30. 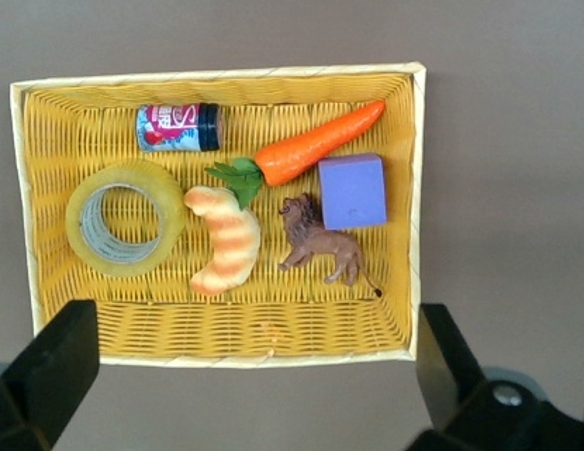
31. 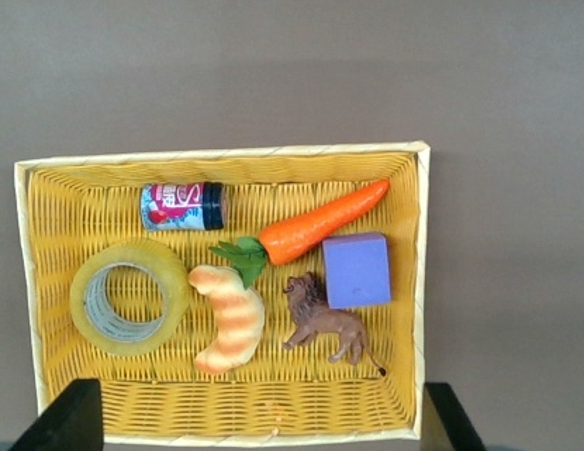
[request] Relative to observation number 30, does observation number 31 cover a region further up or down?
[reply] Up
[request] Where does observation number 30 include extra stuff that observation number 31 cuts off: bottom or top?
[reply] Bottom
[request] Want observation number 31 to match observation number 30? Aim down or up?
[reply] Down
